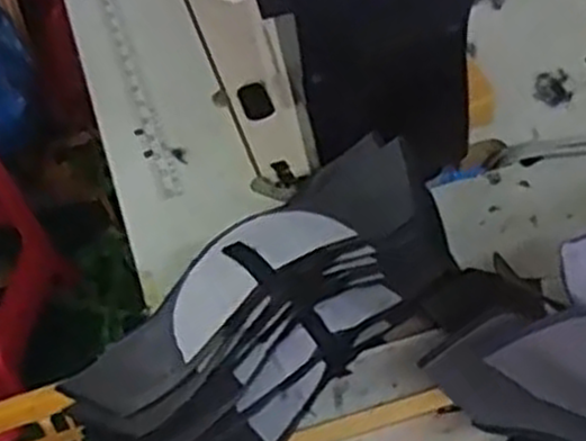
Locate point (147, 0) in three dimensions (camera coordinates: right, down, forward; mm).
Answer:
(-170, -257, 1026)

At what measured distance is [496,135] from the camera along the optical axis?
81.8 centimetres

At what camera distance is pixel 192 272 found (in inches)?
24.68

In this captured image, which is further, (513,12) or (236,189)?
(513,12)

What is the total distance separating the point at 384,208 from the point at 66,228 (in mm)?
1259

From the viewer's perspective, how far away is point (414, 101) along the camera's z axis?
2.300ft

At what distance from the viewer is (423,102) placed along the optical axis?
0.705 meters

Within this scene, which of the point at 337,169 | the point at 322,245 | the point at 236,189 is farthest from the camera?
the point at 236,189

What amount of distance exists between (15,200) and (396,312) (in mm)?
1194

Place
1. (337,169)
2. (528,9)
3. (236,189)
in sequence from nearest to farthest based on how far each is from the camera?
(337,169)
(236,189)
(528,9)

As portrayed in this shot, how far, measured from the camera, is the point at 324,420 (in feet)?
2.122

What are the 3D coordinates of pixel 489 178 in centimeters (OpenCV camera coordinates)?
(17.5, -3.7, 78.9)

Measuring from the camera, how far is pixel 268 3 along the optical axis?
560 millimetres

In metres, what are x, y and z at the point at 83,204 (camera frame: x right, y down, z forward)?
(-0.450, -0.035, 1.855)

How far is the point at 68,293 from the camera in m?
1.713

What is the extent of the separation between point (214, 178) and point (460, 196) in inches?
8.97

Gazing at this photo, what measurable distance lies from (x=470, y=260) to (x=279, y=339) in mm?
208

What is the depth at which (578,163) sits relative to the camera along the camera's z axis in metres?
0.777

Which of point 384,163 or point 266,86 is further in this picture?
point 266,86

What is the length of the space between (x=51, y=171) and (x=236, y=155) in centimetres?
115.3

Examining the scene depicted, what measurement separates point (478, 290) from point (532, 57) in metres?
0.280

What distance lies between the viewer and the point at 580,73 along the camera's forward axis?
0.862m

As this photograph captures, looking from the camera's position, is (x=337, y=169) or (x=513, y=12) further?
(x=513, y=12)
